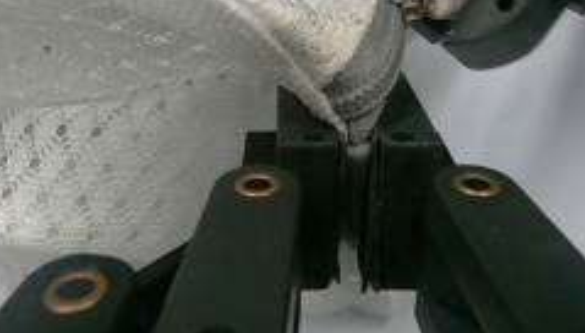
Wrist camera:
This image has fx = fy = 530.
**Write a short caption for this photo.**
Black robot gripper pinching pale mesh fabric

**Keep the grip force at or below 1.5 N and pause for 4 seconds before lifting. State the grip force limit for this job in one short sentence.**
The grip force limit is 1.5 N.

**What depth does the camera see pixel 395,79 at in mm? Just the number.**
100

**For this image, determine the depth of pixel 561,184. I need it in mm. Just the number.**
145

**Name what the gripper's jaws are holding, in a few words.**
Pale fabric with a grey ribbed edge

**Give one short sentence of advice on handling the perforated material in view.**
Grip it gently and avoid pulling hard, so the holes don't snag or tear.

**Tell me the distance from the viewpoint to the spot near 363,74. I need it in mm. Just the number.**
95

